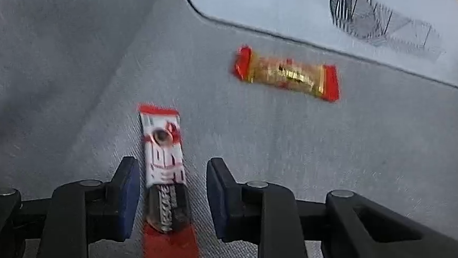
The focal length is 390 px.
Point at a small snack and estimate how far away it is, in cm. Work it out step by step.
Position in the image: (318, 80)
Opposite edges: (235, 60), (338, 85)
Size in pixels = sqrt((338 - 235)**2 + (85 - 60)**2) = 106 px
True size ~ 7.3 cm
Depth = focal length * true size / size in pixels = 390 * 7.3 / 106 = 26.9 cm
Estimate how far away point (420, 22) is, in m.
0.33
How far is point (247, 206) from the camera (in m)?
0.10
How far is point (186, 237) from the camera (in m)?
0.16
